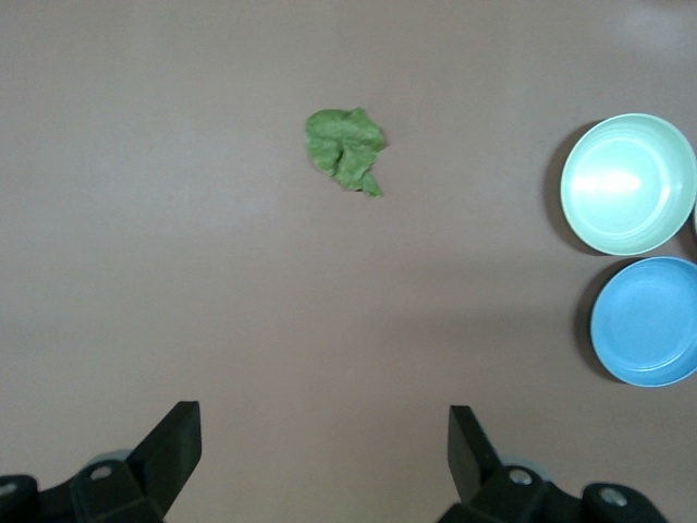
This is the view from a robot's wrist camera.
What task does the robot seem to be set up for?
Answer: Picking up the leafy green
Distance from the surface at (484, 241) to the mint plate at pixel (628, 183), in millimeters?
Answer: about 227 mm
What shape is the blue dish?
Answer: Round
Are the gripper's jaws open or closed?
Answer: The gripper's jaws are open.
